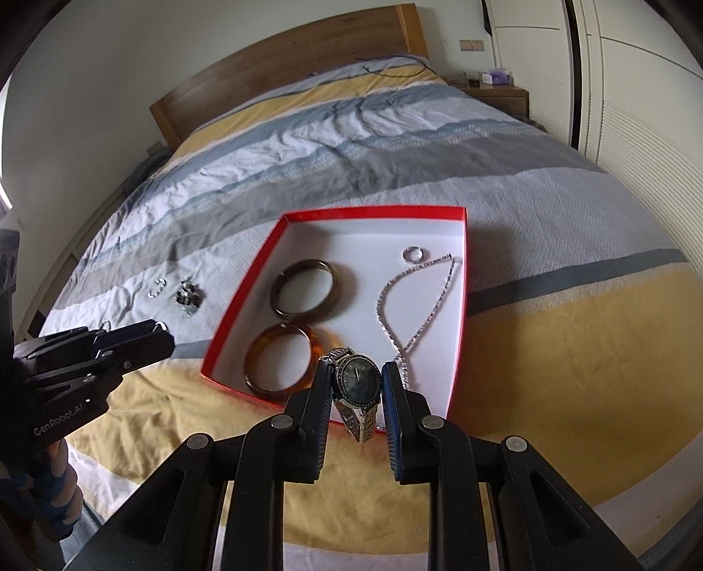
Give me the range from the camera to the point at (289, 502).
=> approx. 15.0 cm
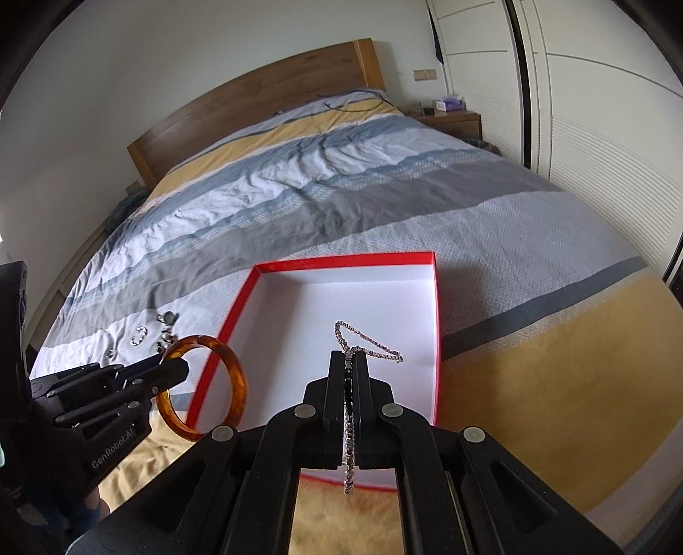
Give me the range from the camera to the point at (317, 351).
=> approx. 24.7 cm
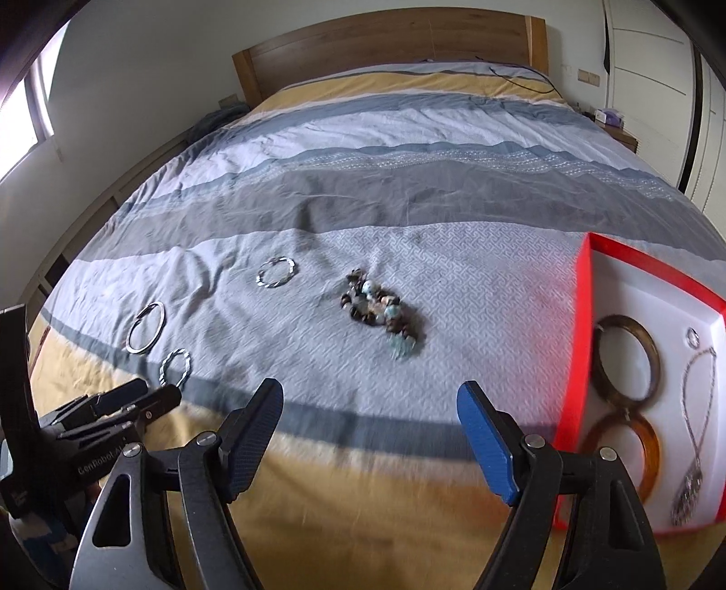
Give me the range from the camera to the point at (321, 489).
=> approx. 13.5 cm
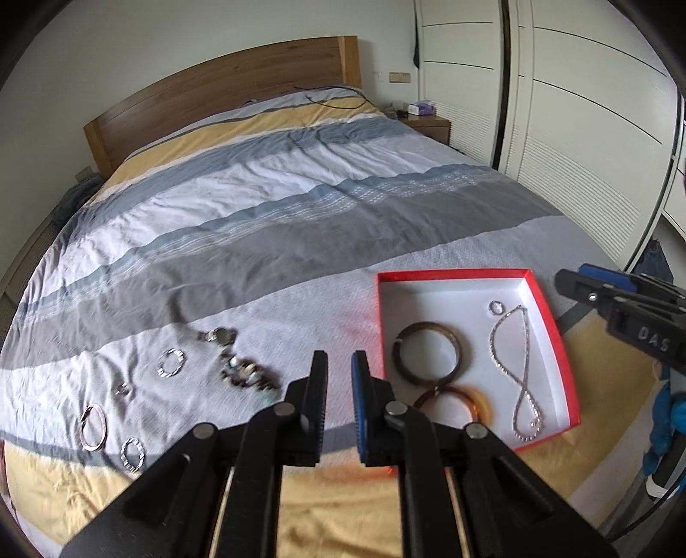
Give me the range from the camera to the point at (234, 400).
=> approx. 24.6 cm
